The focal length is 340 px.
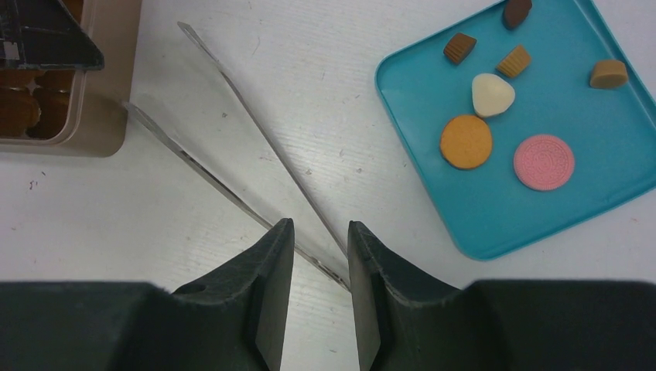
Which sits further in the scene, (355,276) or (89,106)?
(89,106)

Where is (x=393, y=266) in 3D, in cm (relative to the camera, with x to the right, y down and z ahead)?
(1.8, 2.2, 9.0)

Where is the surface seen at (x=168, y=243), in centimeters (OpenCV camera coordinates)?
(-14.1, 5.3, 29.9)

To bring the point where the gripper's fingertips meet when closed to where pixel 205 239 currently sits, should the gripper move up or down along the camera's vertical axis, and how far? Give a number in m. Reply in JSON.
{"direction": "down", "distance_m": 0.030}

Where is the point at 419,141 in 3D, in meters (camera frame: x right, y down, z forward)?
(0.079, -0.037, 0.281)

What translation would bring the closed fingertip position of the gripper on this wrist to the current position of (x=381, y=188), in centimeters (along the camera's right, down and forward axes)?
(5.0, -1.5, 13.4)

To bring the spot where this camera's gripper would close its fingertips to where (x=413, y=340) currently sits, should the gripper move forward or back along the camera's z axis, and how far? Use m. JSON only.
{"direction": "back", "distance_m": 0.097}

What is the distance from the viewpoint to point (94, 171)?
1.026 feet

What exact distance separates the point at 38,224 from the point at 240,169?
0.669 feet

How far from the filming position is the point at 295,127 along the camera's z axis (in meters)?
0.30

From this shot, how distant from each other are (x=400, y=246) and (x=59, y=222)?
31.4cm

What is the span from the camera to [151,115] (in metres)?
0.31

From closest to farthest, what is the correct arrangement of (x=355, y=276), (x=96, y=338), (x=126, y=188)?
(x=96, y=338) < (x=355, y=276) < (x=126, y=188)

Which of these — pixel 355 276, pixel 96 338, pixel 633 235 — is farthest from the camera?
pixel 633 235

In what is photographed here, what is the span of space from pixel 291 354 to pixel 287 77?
239 millimetres

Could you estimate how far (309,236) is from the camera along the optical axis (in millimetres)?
286

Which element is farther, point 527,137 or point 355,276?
point 527,137

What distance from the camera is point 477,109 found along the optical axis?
26.2 cm

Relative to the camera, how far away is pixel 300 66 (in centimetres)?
30.0

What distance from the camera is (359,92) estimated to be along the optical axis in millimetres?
293

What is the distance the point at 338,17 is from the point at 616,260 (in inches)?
11.97

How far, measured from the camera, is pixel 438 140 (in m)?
0.28

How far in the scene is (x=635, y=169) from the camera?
26.2 cm

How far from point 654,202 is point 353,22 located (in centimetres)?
28.4

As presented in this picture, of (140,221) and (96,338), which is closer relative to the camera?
(96,338)

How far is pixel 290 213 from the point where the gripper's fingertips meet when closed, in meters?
0.14

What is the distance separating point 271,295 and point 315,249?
19.6 cm
